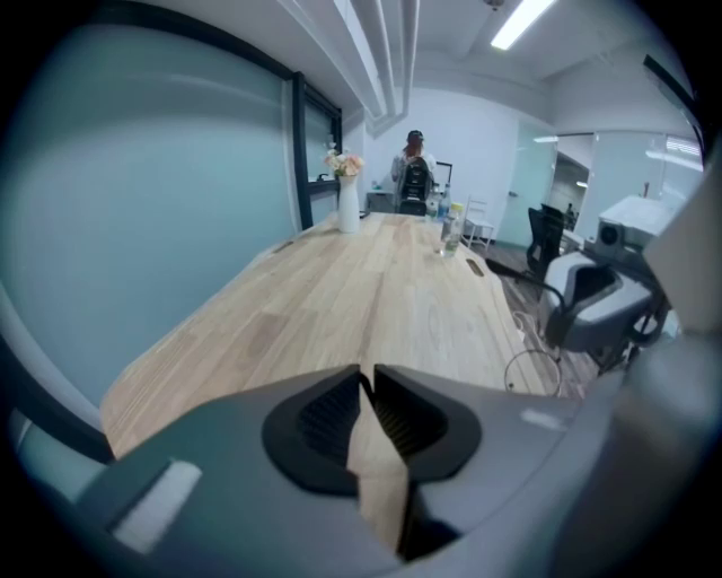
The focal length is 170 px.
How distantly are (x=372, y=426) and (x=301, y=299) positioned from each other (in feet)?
0.917

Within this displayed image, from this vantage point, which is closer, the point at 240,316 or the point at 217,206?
the point at 240,316

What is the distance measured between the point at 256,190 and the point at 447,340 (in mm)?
1168

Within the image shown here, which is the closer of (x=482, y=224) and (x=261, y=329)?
(x=261, y=329)

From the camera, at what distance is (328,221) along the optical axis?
0.929m

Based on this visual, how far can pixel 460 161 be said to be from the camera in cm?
239.4

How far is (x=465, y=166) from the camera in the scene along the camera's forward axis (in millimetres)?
2415

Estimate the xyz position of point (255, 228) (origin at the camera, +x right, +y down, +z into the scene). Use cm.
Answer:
(-64.9, -34.1, 90.3)

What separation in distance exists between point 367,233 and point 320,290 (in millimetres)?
455

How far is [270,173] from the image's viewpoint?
2.965ft

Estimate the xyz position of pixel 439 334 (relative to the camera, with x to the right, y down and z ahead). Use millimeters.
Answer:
(138, 90, 287)

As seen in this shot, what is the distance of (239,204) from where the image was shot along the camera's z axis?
75.2 cm

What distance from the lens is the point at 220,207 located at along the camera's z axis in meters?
0.644

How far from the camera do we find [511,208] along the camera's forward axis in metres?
2.564

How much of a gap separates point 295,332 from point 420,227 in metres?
0.831

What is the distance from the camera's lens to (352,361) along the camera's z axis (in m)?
0.246

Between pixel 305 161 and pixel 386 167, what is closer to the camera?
pixel 305 161
